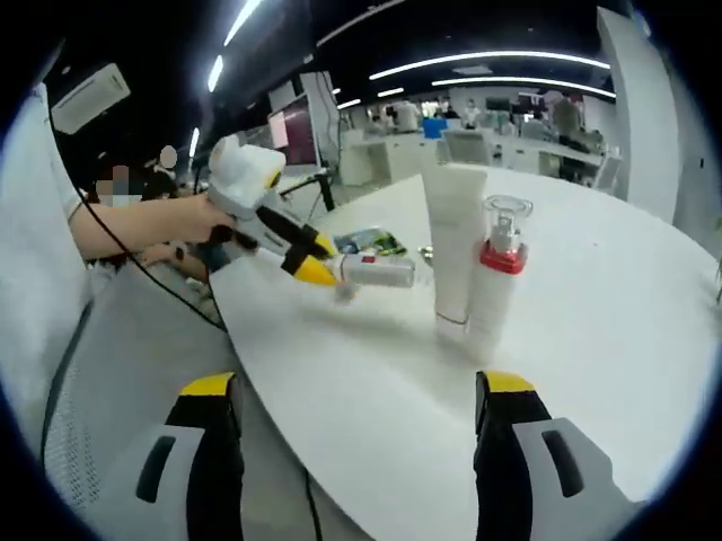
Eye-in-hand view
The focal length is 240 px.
[INFO] closer to camera (the spot at pixel [405, 114] vs the spot at pixel [454, 343]): The spot at pixel [454, 343]
[INFO] the spot at pixel [346, 105] range from camera: 420.7 centimeters
[INFO] the spot at pixel [500, 329] depth estimate: 18.7 centimeters
[INFO] the spot at pixel [357, 225] distance from viewpoint: 59.0 centimeters
[INFO] viewer distance to the spot at pixel [439, 415]: 18.6 centimeters
[INFO] estimated depth of the spot at pixel [439, 333]: 26.8 centimeters
